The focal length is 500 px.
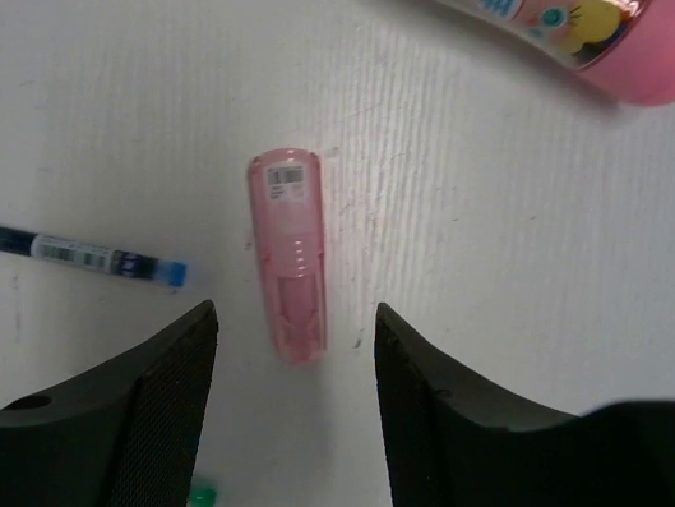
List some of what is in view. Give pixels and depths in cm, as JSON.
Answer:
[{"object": "pink-capped glue stick", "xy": [556, 3], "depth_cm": 17.3}, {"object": "blue-marked pen", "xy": [46, 245], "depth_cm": 18.5}, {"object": "pink eraser", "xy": [289, 256], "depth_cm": 19.3}]

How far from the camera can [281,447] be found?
8.31 inches

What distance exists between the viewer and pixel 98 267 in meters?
0.189

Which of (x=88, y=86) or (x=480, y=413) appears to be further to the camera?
(x=88, y=86)

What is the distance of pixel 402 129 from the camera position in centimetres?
20.5

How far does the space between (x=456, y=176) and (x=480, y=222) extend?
0.072 feet

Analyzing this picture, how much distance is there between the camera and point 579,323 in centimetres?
22.2

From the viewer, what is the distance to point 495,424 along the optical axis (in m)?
0.065

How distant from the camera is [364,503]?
0.218m

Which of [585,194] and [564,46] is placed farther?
[585,194]

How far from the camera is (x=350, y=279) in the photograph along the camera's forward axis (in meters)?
0.208

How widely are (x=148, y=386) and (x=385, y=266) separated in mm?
134

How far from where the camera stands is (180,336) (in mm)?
113

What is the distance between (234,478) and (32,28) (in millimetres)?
197

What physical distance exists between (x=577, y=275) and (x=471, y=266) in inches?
1.88

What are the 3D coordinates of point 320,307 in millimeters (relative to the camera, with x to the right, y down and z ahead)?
(-7, 22, 202)

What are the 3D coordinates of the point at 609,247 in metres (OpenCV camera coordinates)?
(0.117, -0.003, 0.220)
